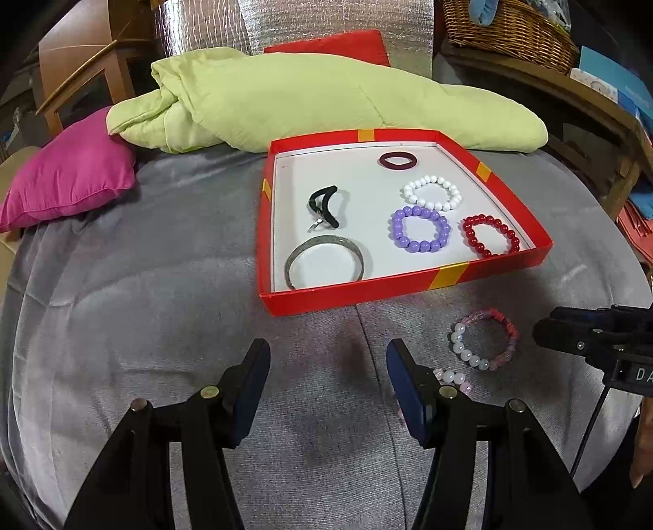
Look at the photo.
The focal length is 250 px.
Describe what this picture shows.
Two black grippers and part of another robot arm are around a grey cloth-covered surface with bracelets in and near a shallow box, with a pink pillow and a light green quilt behind.

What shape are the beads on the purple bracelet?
The beads on the purple bracelet are round.

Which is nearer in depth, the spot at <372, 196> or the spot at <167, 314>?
The spot at <167, 314> is nearer.

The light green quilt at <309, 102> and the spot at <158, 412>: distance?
I'd say 38.1 cm.

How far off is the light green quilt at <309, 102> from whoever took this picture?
Roughly 29.3 cm from the viewpoint.

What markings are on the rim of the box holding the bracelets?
The red rim has several yellow patches on it.

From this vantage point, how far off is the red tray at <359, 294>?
About 17.2 cm from the camera.

